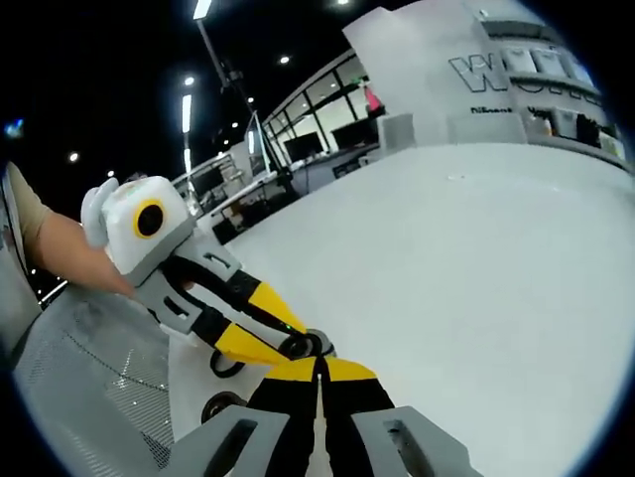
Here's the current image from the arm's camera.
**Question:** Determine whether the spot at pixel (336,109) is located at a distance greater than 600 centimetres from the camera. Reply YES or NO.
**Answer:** NO

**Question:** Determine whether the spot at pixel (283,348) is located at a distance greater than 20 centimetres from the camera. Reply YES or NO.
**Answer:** NO

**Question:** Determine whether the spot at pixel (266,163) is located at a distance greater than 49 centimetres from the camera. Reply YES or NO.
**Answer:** YES

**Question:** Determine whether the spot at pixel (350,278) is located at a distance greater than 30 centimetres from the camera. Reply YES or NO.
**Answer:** NO

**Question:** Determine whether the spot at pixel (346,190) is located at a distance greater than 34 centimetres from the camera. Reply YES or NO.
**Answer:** YES

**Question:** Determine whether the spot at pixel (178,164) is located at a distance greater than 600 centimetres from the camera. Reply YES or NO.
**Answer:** NO

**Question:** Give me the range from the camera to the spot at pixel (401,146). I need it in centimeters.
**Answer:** 146.2 centimetres or so.

